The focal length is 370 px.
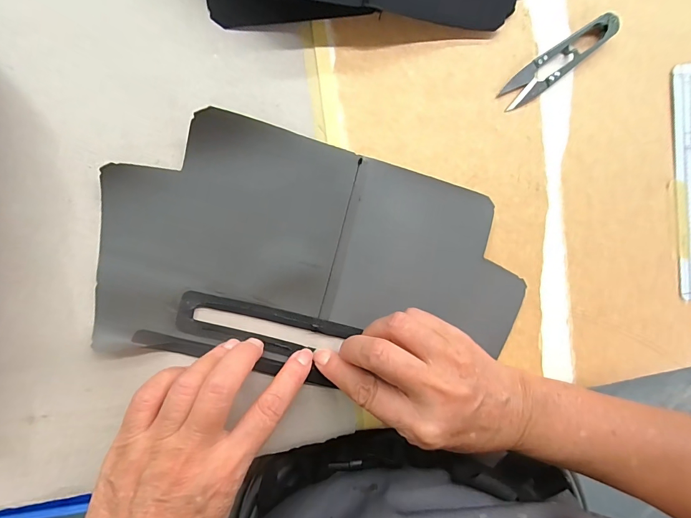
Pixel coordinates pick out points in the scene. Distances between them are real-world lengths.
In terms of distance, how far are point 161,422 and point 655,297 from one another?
1.232ft

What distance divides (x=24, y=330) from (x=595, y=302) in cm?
41.3

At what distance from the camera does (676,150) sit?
0.295 meters

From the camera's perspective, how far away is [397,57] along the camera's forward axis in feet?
0.866

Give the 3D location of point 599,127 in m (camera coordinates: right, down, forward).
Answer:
(0.199, -0.103, 0.287)

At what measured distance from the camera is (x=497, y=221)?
277mm

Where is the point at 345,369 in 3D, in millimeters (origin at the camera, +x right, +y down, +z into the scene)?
(0, 74, 242)

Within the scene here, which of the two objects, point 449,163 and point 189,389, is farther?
point 449,163

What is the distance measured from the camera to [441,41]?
26.8cm

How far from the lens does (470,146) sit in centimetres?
27.5

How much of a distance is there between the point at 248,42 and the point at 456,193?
0.177m

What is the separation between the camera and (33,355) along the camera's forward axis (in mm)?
240

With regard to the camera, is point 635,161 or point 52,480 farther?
point 635,161

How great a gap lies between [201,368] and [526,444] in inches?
8.36

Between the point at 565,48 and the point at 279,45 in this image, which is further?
the point at 565,48

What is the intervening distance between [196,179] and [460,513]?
0.265 m

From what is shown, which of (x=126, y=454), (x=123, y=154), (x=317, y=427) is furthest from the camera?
(x=317, y=427)

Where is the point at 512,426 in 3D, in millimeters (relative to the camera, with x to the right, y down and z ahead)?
(108, 108, 232)

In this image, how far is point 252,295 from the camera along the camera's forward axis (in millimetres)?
257

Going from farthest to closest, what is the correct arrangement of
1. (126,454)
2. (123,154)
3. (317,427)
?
(317,427) → (123,154) → (126,454)

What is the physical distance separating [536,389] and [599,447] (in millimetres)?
49

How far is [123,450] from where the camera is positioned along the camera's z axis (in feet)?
0.670

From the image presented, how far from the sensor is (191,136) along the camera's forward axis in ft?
0.796
